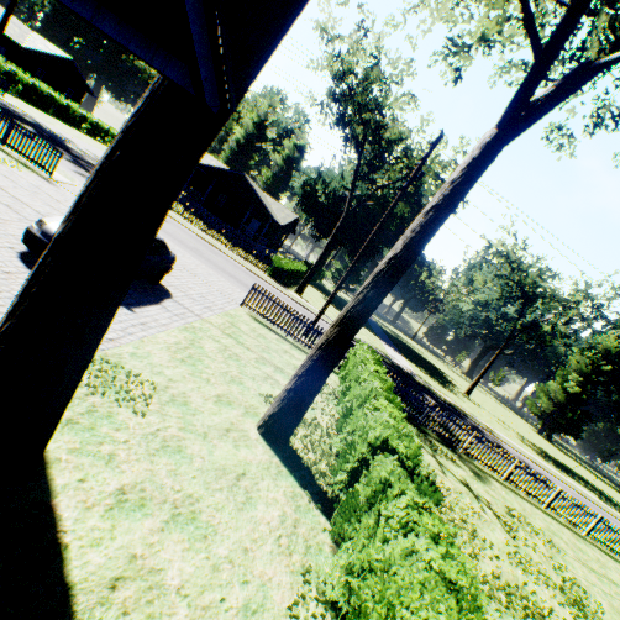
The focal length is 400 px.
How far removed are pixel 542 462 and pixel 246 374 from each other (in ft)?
110

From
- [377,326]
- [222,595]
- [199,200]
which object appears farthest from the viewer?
[377,326]

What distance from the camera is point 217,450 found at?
282 inches

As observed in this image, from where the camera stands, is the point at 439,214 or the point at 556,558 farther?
the point at 556,558

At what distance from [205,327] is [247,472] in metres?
6.63

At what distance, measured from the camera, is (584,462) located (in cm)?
7461

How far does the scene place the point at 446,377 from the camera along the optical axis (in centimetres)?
5477

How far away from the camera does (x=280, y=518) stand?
6425mm

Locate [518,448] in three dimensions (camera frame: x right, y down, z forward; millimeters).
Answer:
(17350, 11575, 31240)

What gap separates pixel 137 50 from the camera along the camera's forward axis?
9.75ft

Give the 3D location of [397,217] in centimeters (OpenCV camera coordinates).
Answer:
(774, -800, 3480)

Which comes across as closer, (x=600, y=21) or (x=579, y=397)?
(x=600, y=21)

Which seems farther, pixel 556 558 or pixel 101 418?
pixel 556 558

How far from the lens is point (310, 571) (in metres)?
5.63

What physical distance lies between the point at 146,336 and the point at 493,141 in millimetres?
8732

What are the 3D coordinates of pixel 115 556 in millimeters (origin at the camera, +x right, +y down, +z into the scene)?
(-2107, 2692, 4294)

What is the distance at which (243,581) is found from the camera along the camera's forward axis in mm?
4900

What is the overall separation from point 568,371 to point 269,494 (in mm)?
75718

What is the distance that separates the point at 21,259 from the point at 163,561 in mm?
8123

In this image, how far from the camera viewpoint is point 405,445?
318 inches

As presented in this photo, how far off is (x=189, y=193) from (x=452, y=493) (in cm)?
4740

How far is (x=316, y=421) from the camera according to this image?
1117 cm

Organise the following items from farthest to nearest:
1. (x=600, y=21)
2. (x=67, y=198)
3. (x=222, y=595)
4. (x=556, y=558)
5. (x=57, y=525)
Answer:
(x=67, y=198), (x=556, y=558), (x=600, y=21), (x=222, y=595), (x=57, y=525)
